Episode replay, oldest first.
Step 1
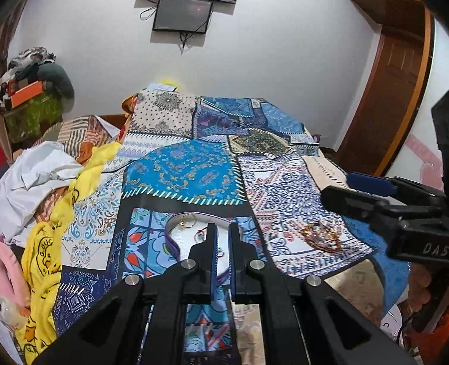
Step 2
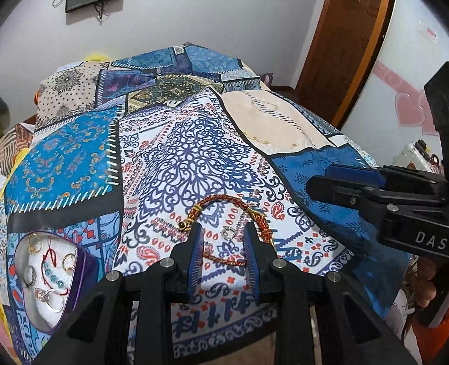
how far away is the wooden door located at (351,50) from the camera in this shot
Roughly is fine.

around 1.03 m

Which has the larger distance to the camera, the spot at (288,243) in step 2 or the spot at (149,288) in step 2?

the spot at (288,243) in step 2

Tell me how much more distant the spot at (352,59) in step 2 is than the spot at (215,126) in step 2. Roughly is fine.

around 0.84 m

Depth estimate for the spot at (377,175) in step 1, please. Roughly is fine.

around 1.01 m

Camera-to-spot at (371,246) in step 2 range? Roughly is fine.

around 0.11 m

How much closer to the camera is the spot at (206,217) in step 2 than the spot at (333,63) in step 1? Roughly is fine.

1.20 m

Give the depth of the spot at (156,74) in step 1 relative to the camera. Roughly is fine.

around 1.20 m

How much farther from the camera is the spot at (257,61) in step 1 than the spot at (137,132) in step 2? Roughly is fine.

1.05 m

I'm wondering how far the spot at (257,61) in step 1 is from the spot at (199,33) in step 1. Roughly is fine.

around 0.55 m

